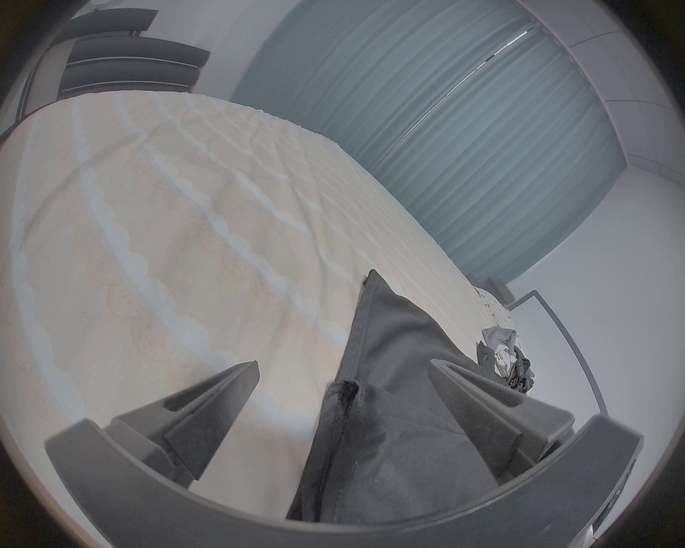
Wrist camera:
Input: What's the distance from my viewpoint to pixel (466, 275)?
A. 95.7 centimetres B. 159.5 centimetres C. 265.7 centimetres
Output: B.
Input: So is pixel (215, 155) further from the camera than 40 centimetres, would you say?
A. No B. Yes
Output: A.
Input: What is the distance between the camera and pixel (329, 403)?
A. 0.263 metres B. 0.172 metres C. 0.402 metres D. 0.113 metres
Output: D.
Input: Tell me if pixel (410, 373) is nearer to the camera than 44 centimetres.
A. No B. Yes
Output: B.
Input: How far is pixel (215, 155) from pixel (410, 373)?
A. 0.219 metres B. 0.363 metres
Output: B.
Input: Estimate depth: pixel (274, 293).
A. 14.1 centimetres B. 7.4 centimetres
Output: A.
